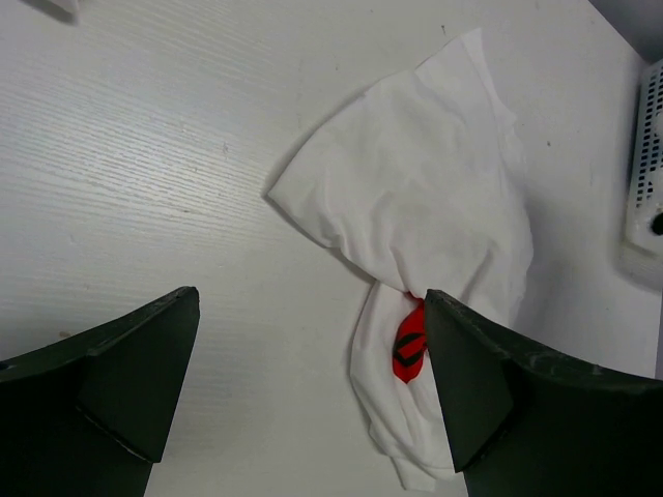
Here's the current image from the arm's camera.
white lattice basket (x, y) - x=644, y=155
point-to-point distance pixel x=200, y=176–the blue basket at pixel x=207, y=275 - no blue basket visible
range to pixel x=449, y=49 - 39 centimeters
